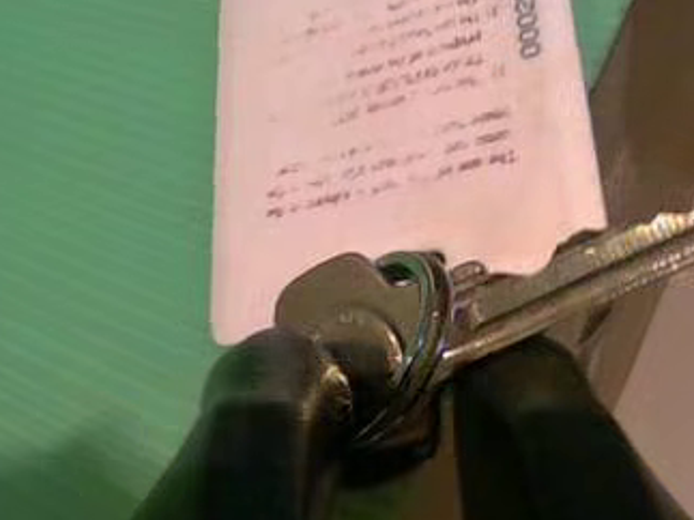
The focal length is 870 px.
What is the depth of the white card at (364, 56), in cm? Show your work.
Physical span ≈ 5.9 cm
Endpoints: (217, 81), (571, 23)
Apparent span = √((571 - 217)² + (81 - 23)²) = 359 px
Distance from the camera = focal length × physical span / apparent span = 870 × 5.9 / 359 = 14.3 cm
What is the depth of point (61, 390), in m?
0.136
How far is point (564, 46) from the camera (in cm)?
12.2
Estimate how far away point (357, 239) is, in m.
0.121
